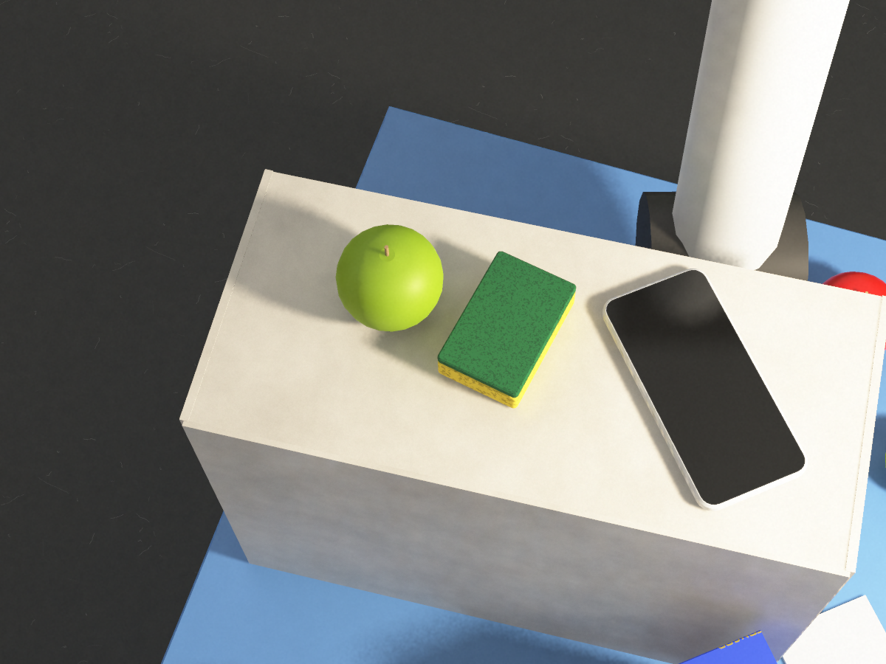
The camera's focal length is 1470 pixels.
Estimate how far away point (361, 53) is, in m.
2.31
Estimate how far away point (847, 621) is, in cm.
119.2
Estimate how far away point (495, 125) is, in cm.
225.4
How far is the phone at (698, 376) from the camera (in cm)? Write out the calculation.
Real size ≈ 15.5 cm
Endpoints: (651, 283), (758, 493)
Apparent size = √((758 − 651)² + (493 − 283)²) = 236 px
Depth = focal length × real size / apparent size = 1470 × 15.5 / 236 = 96.5 cm
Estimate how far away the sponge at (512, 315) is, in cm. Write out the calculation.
Real size ≈ 9.1 cm
Endpoints: (473, 389), (539, 268)
Apparent size = √((539 − 473)² + (389 − 268)²) = 138 px
Depth = focal length × real size / apparent size = 1470 × 9.1 / 138 = 96.9 cm
